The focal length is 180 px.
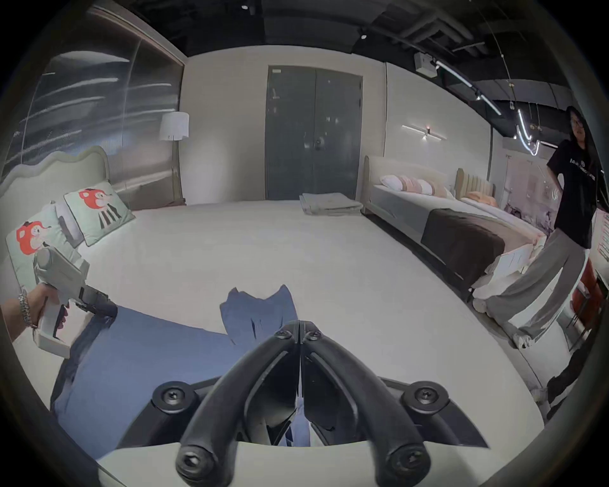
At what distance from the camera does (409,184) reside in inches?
87.68

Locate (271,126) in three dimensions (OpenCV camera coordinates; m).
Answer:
(-0.476, -1.685, 2.192)

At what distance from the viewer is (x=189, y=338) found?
0.24m

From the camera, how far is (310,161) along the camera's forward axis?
98.35 inches

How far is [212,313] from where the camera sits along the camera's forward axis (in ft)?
0.98

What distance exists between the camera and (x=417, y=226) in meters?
1.53

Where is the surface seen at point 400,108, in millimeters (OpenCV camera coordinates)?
(1607, -2285, 2172)

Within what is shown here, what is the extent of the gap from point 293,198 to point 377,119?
1916mm

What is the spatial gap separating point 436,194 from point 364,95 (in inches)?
75.98

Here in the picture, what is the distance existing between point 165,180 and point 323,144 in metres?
2.29

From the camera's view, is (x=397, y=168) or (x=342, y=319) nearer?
(x=342, y=319)

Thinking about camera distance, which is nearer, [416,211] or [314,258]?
[314,258]

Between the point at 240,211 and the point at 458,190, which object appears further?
the point at 458,190

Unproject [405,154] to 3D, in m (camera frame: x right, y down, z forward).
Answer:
(1.741, -1.551, 2.550)

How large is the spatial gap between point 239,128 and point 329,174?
1.51 metres

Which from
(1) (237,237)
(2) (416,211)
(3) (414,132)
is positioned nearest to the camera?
(1) (237,237)

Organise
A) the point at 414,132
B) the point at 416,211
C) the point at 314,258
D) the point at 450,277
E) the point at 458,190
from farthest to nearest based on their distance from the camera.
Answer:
1. the point at 458,190
2. the point at 414,132
3. the point at 416,211
4. the point at 450,277
5. the point at 314,258

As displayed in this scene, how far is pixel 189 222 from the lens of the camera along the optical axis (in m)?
0.75

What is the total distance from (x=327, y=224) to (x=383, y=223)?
1817 mm

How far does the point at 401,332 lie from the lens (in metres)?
0.27

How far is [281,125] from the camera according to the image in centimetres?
220.6

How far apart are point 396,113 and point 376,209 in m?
1.76

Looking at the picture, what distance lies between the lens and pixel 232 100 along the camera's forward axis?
1916 millimetres
